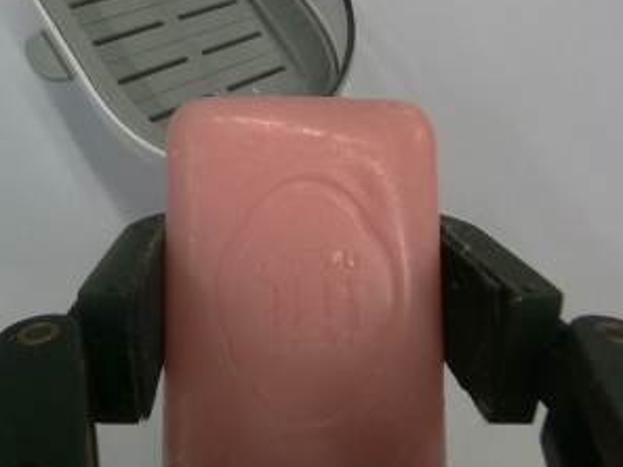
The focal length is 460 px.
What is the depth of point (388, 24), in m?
0.202
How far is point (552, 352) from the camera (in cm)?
6.5
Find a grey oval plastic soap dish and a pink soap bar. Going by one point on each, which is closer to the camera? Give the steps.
Grey oval plastic soap dish: pixel (268, 28), depth ≈ 17.9 cm
Pink soap bar: pixel (306, 358), depth ≈ 7.4 cm
Compare the depths: 7.4 < 17.9
Closer to the camera: pink soap bar
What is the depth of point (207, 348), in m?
0.075
